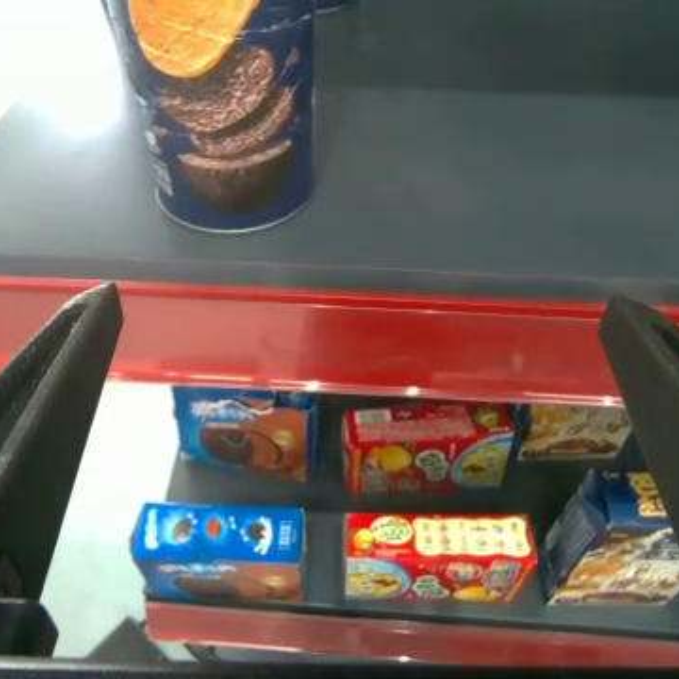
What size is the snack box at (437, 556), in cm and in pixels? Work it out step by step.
Physical size ≈ 14.6 cm
Edge pixels: (345, 556), (536, 558)
Size in pixels = √((536 - 345)² + (558 - 556)²) = 191 px
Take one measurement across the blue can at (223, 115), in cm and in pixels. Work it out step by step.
Physical size ≈ 5.9 cm
Edge pixels: (144, 115), (312, 115)
Size in pixels = 312 - 144 = 168 px
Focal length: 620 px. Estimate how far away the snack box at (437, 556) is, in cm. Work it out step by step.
Depth = focal length × physical size / size in pixels = 620 × 14.6 / 191 = 47.4 cm
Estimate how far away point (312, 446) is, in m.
0.584
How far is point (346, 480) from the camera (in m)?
0.592
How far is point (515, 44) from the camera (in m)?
0.346
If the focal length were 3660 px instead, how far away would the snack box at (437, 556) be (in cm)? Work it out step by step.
Depth = focal length × physical size / size in pixels = 3660 × 14.6 / 191 = 279.8 cm
